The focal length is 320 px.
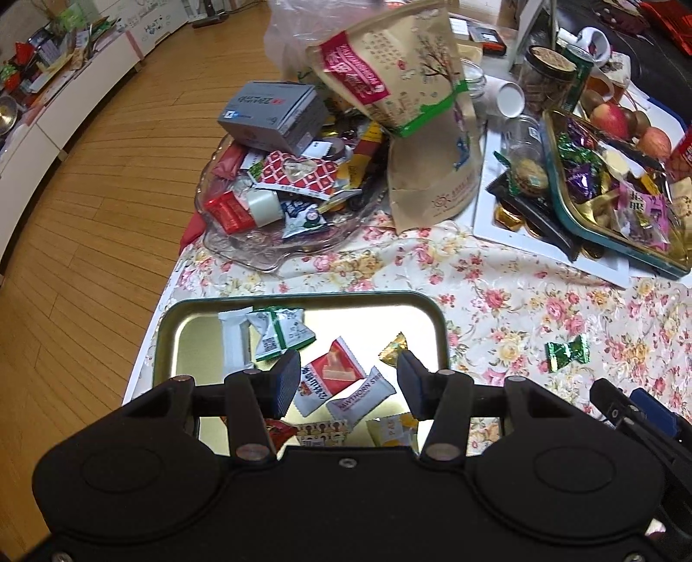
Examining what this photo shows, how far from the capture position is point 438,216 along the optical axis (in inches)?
13.54

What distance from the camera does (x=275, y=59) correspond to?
33.7cm

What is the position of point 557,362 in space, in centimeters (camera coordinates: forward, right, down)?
(28.1, 21.8, 8.5)

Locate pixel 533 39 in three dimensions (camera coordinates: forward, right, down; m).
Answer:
(0.345, 0.297, -0.392)

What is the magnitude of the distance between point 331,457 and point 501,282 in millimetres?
318

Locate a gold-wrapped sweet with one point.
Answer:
[393, 348]

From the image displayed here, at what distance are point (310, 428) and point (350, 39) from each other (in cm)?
35.3

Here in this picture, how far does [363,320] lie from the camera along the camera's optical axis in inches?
12.74

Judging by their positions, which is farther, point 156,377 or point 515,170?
point 515,170

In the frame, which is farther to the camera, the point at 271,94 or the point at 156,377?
the point at 271,94

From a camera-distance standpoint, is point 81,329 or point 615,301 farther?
point 81,329

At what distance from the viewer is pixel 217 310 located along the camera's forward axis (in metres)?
0.338

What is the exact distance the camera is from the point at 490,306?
1.048 feet

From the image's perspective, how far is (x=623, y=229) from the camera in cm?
25.6

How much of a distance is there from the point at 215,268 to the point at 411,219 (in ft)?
0.751

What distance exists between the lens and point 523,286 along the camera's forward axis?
0.323 m

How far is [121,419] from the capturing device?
61 millimetres

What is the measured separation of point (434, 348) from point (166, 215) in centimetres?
81.5

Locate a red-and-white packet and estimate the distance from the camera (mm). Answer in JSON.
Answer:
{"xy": [333, 374], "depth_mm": 299}

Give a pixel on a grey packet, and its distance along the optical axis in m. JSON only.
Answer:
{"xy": [361, 397], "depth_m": 0.289}
